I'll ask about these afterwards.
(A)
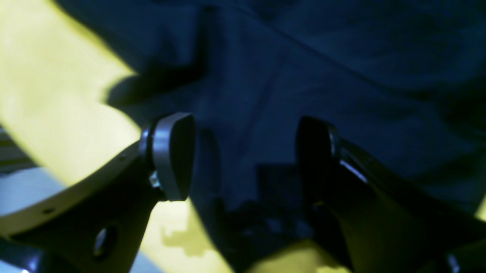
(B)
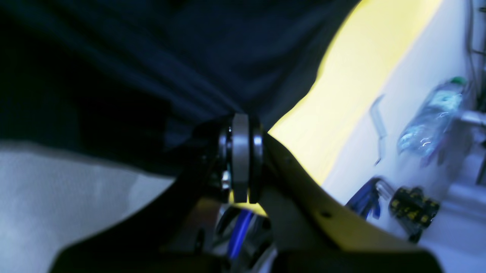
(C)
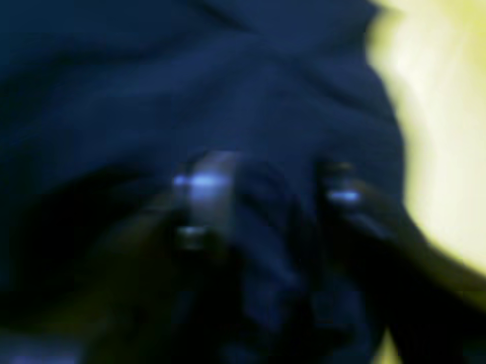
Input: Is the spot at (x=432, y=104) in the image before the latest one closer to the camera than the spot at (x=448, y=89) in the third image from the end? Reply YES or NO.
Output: NO.
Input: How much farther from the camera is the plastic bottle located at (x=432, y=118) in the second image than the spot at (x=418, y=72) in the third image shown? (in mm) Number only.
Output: 213
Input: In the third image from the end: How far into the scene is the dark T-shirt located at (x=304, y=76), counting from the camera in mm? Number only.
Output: 166
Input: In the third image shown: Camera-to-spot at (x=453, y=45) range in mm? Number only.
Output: 300
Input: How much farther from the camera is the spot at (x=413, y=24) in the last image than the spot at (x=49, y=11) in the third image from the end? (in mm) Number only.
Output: 101
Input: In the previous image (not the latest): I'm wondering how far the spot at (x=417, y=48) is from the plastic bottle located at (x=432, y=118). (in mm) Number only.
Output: 211
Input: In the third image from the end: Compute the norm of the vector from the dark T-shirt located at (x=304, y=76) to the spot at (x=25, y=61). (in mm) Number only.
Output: 240
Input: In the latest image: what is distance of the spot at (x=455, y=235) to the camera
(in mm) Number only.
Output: 261
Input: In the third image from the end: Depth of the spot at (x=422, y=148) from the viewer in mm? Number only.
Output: 162
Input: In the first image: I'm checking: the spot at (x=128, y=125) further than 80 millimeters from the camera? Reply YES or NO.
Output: YES.
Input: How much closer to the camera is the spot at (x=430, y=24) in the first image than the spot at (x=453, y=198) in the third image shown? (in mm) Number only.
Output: 103
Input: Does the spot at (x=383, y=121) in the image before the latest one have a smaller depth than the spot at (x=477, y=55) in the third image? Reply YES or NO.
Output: NO.
